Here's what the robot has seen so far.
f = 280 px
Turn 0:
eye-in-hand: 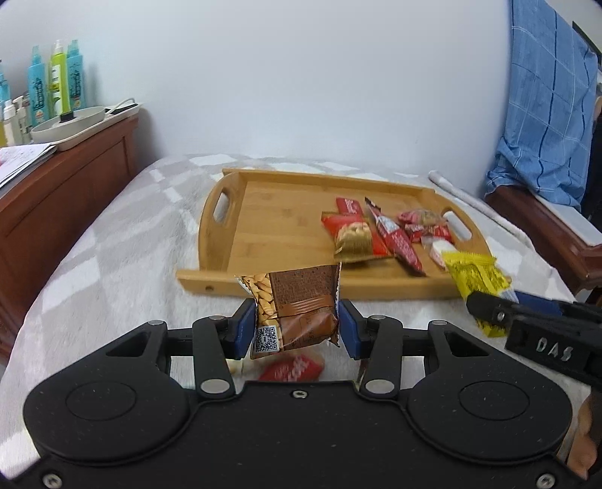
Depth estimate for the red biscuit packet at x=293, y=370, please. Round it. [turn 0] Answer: 8 inches
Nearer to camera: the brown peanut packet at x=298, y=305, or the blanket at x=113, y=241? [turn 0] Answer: The brown peanut packet
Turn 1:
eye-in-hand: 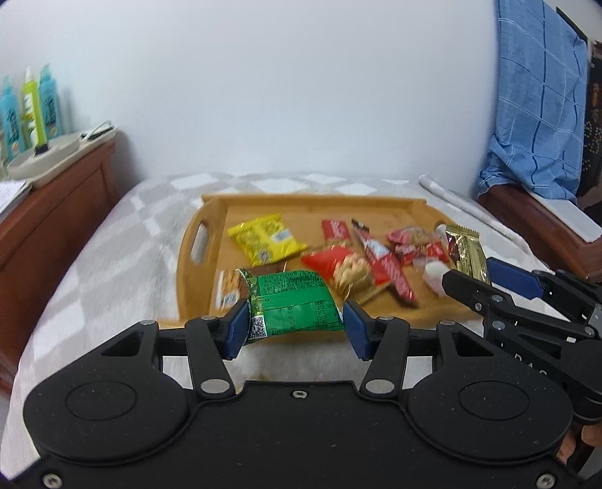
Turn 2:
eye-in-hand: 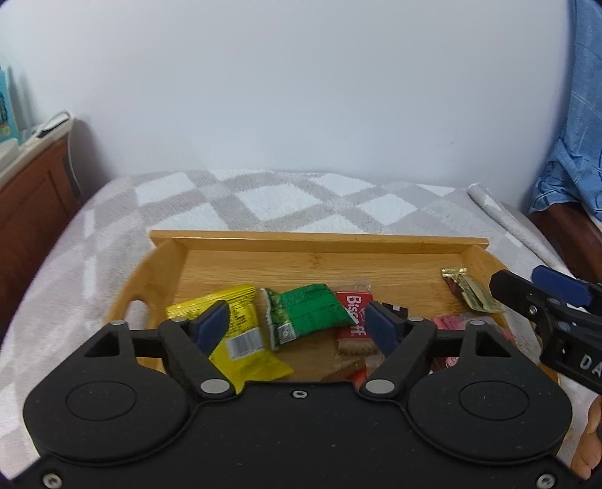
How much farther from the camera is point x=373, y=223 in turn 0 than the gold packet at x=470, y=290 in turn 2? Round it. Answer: 6 inches
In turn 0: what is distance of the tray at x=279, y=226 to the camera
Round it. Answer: 14 inches
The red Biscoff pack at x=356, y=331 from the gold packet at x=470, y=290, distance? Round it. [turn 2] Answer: 5 inches
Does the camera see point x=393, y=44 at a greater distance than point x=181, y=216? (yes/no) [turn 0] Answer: Yes
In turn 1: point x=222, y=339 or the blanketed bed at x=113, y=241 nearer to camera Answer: Point x=222, y=339
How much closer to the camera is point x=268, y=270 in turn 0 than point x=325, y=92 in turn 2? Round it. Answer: 4 inches
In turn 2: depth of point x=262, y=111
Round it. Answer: 16 inches
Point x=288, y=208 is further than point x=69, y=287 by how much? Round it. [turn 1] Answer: 6 inches
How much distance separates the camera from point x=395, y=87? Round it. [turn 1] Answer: 22 inches
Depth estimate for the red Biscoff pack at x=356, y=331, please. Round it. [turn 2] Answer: 8 inches
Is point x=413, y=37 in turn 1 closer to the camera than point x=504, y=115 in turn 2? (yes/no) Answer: No
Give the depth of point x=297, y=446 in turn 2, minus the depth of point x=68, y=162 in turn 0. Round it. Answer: -10 inches
